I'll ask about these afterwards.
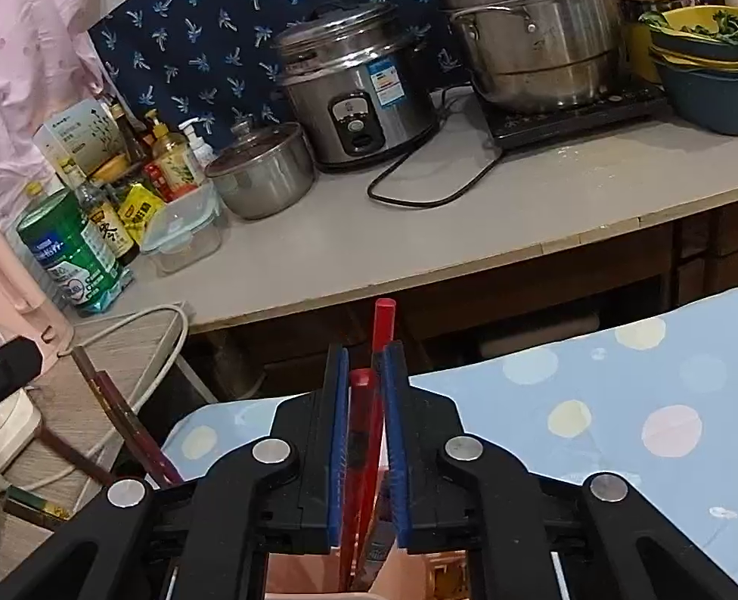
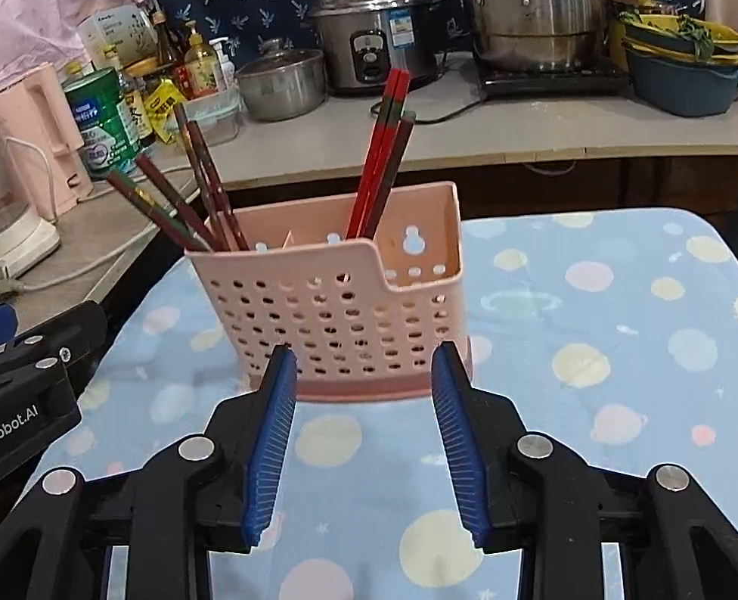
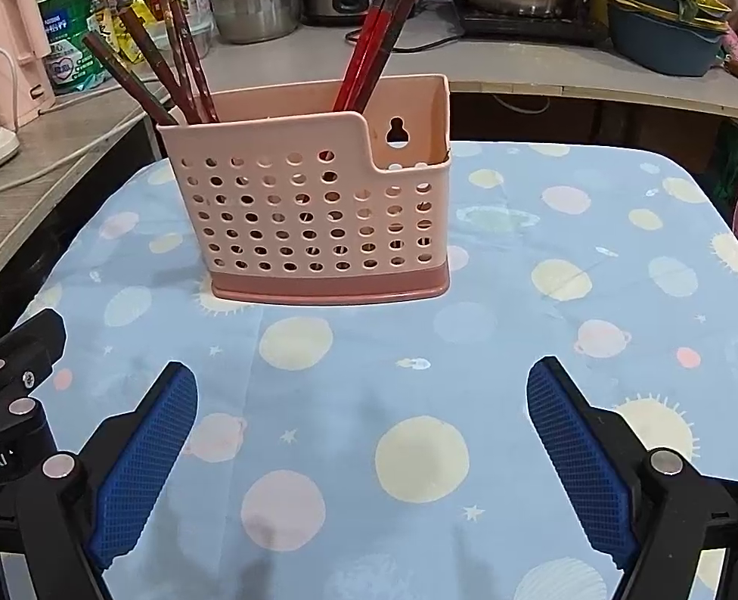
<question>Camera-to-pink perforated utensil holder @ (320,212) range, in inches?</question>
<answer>approx. 11.6 inches</answer>
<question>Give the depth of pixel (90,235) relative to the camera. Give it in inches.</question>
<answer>approx. 17.1 inches</answer>
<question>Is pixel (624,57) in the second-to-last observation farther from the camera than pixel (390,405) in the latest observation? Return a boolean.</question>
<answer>true</answer>
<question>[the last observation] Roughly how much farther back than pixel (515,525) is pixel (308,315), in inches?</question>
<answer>approx. 4.6 inches</answer>
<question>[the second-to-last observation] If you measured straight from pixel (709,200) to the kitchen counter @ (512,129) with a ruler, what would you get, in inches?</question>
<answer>approx. 17.2 inches</answer>
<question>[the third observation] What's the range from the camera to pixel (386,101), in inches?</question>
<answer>approx. 11.7 inches</answer>
